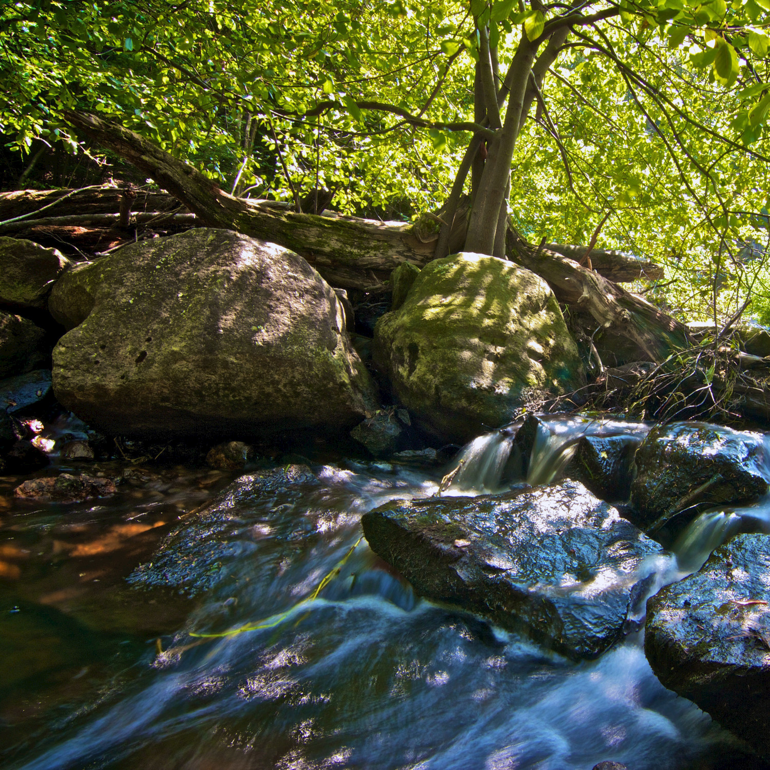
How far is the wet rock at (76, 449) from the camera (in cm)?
484.4
